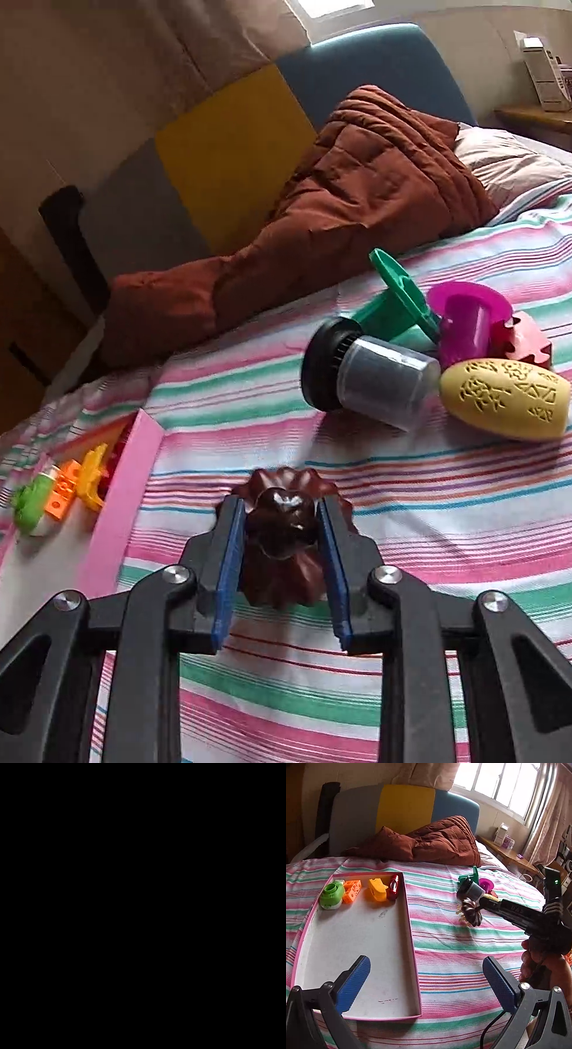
- At what distance from the camera does the surface at (x=345, y=991) appear in inches?
- About 2.3 inches.
- At what distance from the camera does the surface at (x=467, y=1027) appear in inches?
- About 5.1 inches.
- At what distance from the camera does the surface at (x=334, y=940) appear in inches?
- About 7.4 inches.
